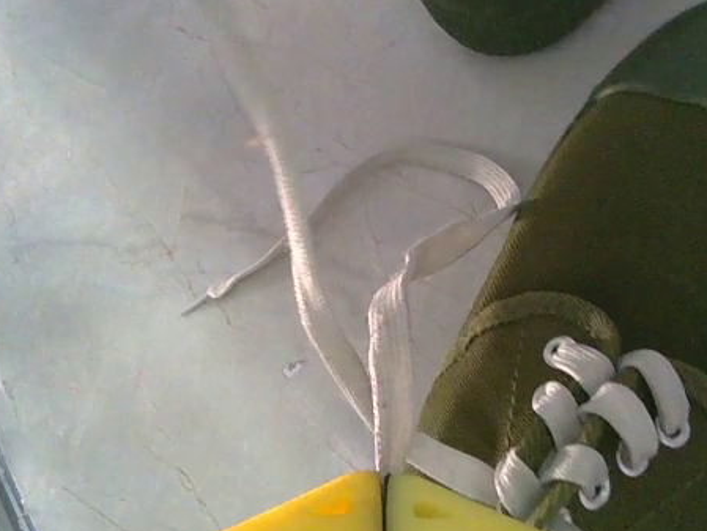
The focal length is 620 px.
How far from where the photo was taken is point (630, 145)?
15.6cm

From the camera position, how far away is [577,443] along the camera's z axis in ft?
0.416

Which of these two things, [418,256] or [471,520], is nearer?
[471,520]

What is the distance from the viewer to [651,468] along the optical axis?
0.128 meters

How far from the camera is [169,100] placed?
0.308m

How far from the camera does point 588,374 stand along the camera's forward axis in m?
0.133

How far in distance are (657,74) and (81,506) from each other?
296mm

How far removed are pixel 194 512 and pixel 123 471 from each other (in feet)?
0.152

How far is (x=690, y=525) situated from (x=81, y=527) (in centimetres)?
26.6

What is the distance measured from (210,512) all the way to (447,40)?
0.689 ft

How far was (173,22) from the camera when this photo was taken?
1.036 ft

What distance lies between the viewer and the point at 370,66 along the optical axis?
0.819 ft

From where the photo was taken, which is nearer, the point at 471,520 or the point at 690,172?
the point at 471,520

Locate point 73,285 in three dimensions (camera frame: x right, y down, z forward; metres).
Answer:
(-0.144, 0.011, 0.321)

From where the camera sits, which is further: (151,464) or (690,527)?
(151,464)

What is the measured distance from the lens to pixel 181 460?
0.871 feet

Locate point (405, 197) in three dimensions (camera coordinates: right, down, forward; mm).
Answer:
(20, -25, 232)
